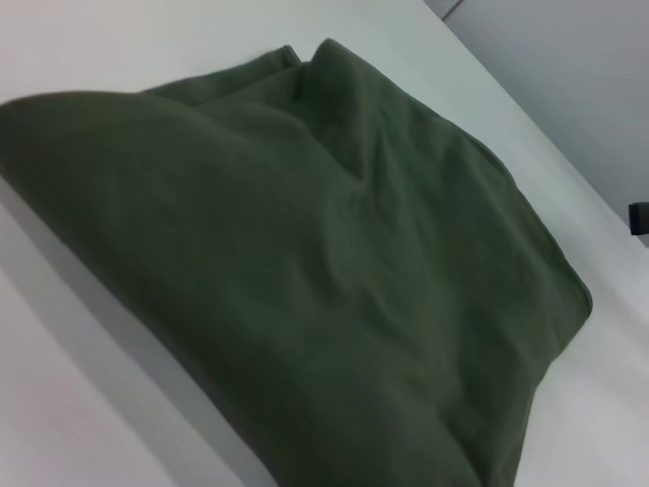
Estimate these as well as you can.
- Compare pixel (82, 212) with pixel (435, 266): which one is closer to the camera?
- Pixel (82, 212)
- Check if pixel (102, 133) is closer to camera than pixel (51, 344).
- No
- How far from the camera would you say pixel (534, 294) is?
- 30.5 cm
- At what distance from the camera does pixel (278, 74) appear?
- 32.6 cm
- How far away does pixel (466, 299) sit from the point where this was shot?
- 29.0 cm
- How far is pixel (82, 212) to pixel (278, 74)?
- 16.1 cm
